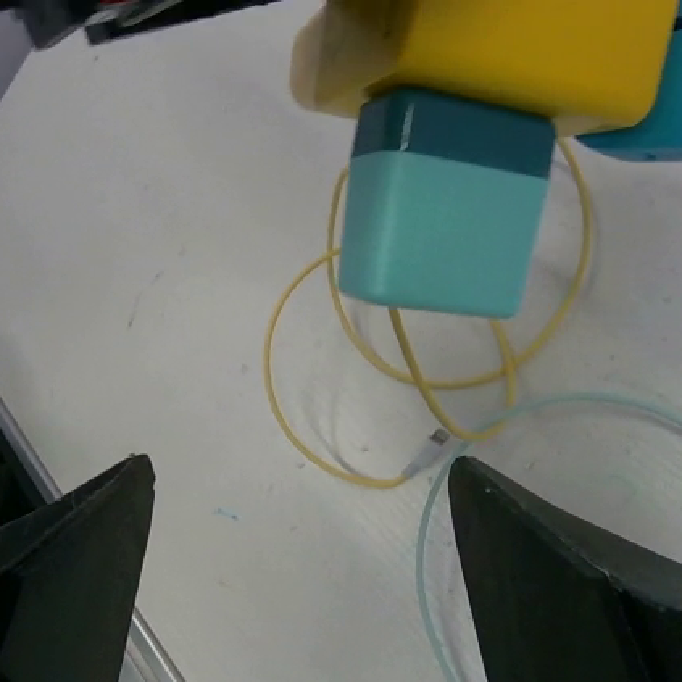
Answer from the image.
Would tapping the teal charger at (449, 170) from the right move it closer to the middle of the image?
Yes.
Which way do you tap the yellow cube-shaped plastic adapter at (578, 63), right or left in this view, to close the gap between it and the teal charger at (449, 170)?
Left.
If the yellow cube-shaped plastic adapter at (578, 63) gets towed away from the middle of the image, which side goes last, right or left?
Left.
